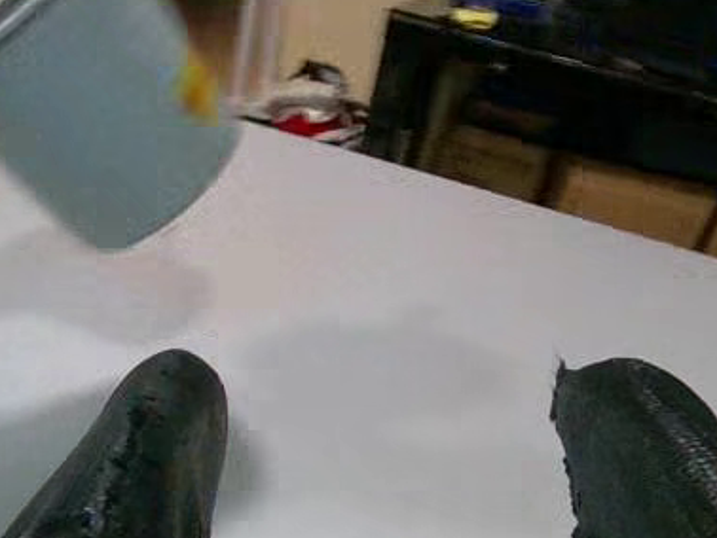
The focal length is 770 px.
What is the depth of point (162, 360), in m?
0.090
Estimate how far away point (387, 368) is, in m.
0.363
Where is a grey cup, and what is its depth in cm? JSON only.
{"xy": [95, 88], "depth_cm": 24.1}
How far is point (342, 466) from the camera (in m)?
0.294
